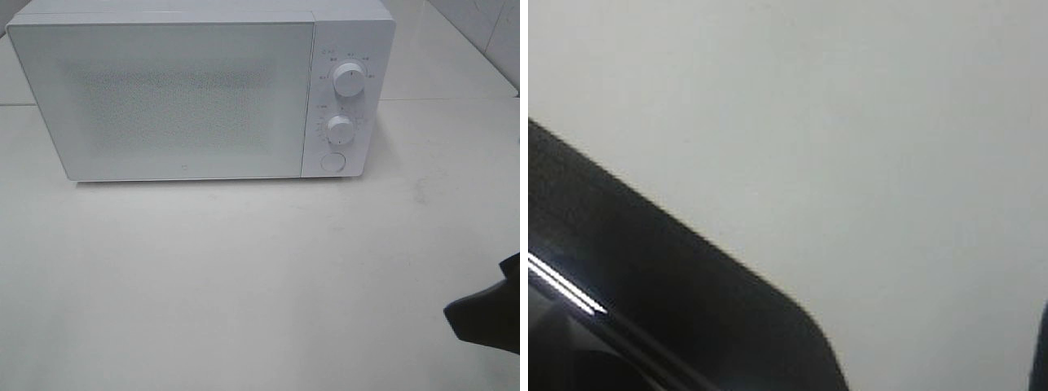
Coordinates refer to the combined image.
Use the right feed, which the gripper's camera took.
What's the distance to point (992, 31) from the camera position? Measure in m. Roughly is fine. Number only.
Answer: 0.30
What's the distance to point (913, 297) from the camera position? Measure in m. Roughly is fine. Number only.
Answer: 0.30
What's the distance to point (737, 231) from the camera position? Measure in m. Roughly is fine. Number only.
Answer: 0.31
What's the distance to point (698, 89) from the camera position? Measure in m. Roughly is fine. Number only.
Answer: 0.32
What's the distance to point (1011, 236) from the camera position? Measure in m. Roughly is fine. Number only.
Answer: 0.29
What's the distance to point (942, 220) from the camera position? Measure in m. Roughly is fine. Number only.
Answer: 0.30
